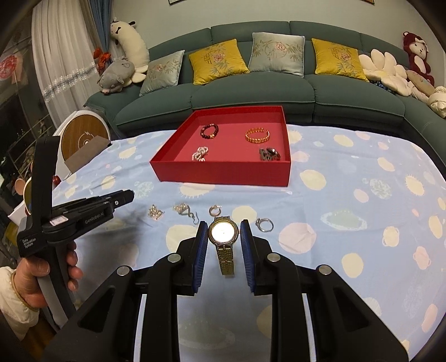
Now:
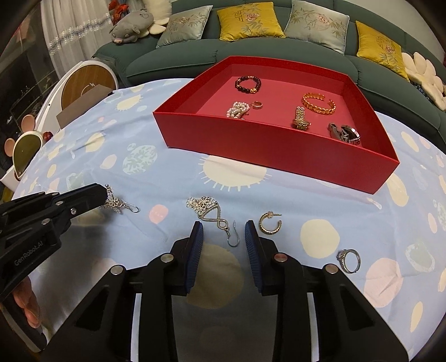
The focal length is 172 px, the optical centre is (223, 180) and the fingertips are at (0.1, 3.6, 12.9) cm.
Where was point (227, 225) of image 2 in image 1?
[193, 214]
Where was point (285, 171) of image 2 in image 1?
[226, 184]
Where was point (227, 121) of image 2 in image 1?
[192, 163]
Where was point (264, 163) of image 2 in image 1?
[213, 182]
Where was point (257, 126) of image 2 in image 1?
[210, 162]
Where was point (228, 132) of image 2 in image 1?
[193, 169]
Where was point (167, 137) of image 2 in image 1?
[159, 176]
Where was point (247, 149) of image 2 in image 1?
[205, 176]
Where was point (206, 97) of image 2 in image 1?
[181, 146]
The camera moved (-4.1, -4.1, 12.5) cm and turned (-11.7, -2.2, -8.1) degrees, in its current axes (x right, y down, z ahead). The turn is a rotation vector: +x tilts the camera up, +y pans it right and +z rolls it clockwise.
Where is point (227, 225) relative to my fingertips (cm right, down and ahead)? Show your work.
In image 1: (193, 214)
Lens distortion: small
With the camera's turn undone = (193, 214) rotated by (11.7, 2.2, 8.1) degrees = (198, 174)
Disparity in y = 174 - 225 = -51 px
Pixels from centre = 174 - 180 = -6 px
Depth = (focal length * move down - pixels from centre * move ahead) / disparity = (172 * (-4.1) - (-6) * 12.5) / (-51) = (-705.2 - (-75)) / (-51) = -630.2 / (-51) = 12.4 cm
Right of the camera = (x - centre x) * depth / focal length = (227 - 223) * 12.4 / 172 = 0.3 cm
Down from the camera = (y - centre y) * depth / focal length = (225 - 180) * 12.4 / 172 = 3.2 cm
From the fingertips = (right, down, depth) - fingertips = (0.3, 3.2, 12.4) - (0.1, 3.6, 12.9) = (0.2, -0.4, -0.5) cm
Would the fingertips close on that exact spot? yes
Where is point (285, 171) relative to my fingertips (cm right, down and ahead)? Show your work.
In image 1: (226, 184)
Lens distortion: too large to triangulate
Depth by eye ≈ 15.2 cm
Right of the camera ≈ 5.8 cm
Down from the camera ≈ -0.8 cm
From the fingertips = (right, down, depth) - fingertips = (5.8, -0.8, 15.2) - (0.1, 3.6, 12.9) = (5.7, -4.4, 2.3) cm
Would the fingertips close on that exact spot? no
